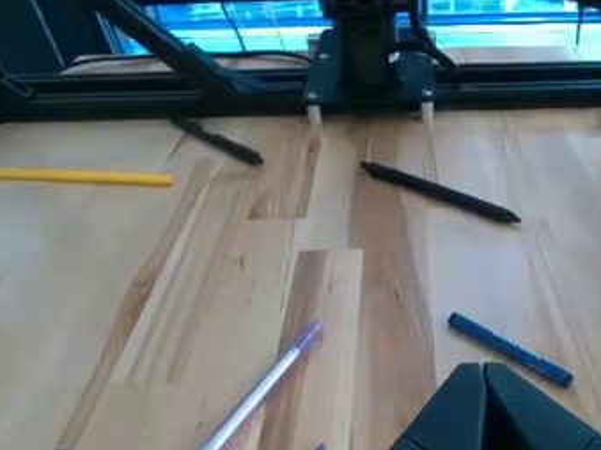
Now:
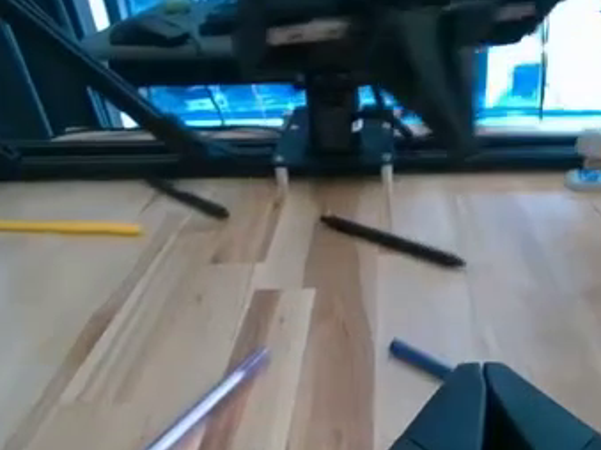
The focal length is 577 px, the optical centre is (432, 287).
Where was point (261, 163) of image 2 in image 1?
[291, 100]
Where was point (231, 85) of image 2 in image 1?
[244, 2]
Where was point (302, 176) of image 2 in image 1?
[336, 114]
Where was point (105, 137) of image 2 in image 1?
[120, 68]
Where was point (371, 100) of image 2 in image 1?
[408, 27]
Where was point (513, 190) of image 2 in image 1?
[564, 130]
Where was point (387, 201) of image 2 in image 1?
[430, 144]
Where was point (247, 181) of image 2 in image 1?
[277, 120]
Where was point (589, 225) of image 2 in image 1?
out of view
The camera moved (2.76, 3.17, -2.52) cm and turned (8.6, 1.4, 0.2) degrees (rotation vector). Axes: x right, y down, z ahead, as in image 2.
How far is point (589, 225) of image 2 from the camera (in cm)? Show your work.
Match in image 1: out of view, so can't triangulate
Estimated depth ≈ 50.4 cm
